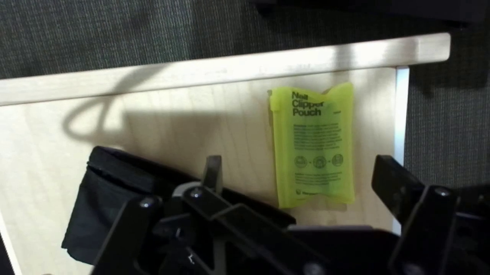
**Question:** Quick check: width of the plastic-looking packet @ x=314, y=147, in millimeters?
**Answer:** 58 millimeters

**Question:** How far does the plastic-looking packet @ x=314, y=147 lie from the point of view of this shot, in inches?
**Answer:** 8.0 inches

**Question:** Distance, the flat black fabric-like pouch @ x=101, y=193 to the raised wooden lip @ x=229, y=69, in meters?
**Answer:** 0.125 meters

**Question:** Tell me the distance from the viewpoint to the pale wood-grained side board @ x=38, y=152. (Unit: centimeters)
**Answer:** 22.2 centimeters

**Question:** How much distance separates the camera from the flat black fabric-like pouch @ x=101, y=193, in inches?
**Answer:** 7.7 inches

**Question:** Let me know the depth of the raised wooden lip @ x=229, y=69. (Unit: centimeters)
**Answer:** 20.4 centimeters

